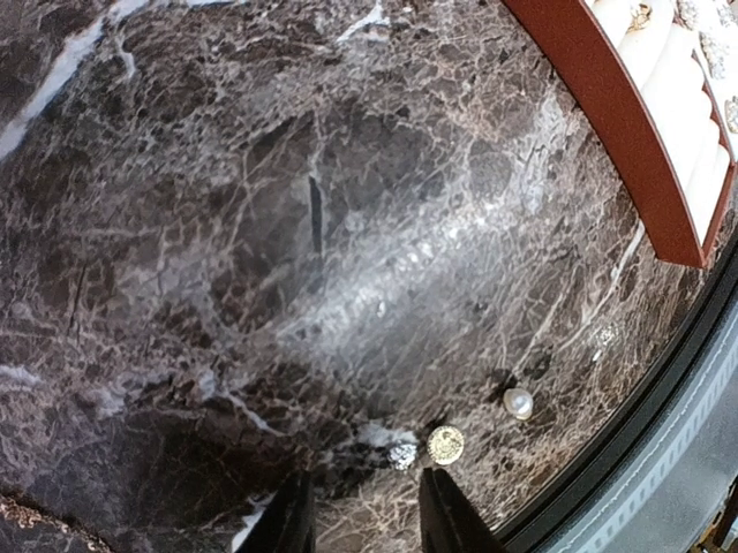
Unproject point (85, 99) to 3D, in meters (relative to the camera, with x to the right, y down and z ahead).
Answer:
(-0.059, -0.039, 0.065)

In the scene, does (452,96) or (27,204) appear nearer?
(27,204)

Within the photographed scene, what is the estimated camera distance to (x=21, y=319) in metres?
0.07

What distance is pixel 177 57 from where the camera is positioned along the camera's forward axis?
0.231ft

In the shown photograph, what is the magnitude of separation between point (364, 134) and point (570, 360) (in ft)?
0.35

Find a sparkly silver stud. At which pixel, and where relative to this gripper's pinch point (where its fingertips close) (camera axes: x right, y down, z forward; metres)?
(401, 454), offset (0.010, -0.003, 0.015)

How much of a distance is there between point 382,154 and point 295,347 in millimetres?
50

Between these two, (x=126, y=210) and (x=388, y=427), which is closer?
(x=126, y=210)

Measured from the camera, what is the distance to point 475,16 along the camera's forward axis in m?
0.09

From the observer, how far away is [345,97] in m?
0.09

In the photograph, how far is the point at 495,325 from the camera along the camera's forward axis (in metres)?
0.11

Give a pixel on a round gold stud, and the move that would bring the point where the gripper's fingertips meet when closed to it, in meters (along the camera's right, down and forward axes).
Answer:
[446, 444], offset (0.023, -0.005, 0.015)

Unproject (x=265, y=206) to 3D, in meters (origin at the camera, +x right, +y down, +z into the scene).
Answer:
(-0.020, -0.016, 0.084)

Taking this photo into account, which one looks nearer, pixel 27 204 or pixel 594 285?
pixel 27 204

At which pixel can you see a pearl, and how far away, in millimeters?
(518, 403), 112 millimeters

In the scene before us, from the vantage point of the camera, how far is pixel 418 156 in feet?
0.31

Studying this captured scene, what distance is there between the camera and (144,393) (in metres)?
0.08

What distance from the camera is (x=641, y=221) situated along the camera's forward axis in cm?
13.1

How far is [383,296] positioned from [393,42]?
0.06m

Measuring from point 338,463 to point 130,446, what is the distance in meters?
0.06
